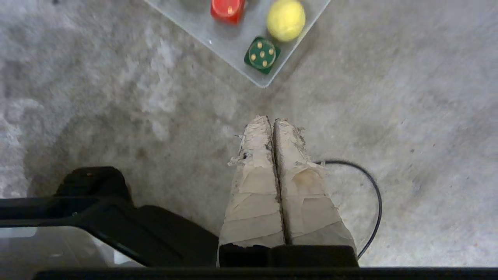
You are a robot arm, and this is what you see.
To grasp the green die, what opening width is needed? Answer in a sentence.

For the green die, the width is 4.9cm.

the depth at the green die? Answer in a sentence.

The camera sees the green die at a depth of 41.3cm.

